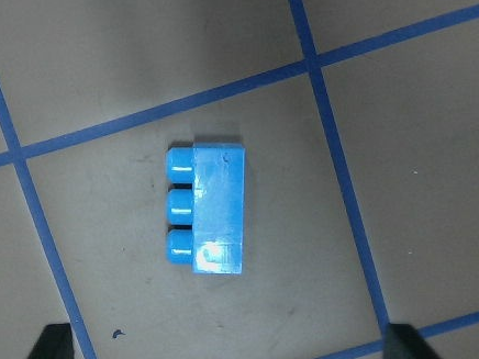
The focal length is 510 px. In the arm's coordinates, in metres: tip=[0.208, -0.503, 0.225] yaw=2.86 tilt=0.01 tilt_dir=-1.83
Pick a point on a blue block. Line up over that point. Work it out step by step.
Blue block: pixel (209, 205)
Going straight down, the gripper lands at: (211, 199)
Offset right in the picture ~ -0.001 m
Offset up in the picture ~ -0.004 m
Picture right, in the arm's axes = (cos(yaw), sin(yaw)) = (cos(2.86), sin(2.86)) = (-0.961, 0.278)
Picture up, in the arm's axes = (-sin(yaw), cos(yaw)) = (-0.278, -0.961)
Move = offset right * picture right + offset up * picture up = -0.001 * (-0.961, 0.278) + (-0.004) * (-0.278, -0.961) = (0.002, 0.004) m
New position = tip + move = (0.208, -0.503) + (0.002, 0.004) = (0.210, -0.499) m
Length of the move = sqrt(0.002**2 + 0.004**2) = 0.004 m
Lined up to begin with (within 0.02 m)? 0.004 < 0.02, so yes
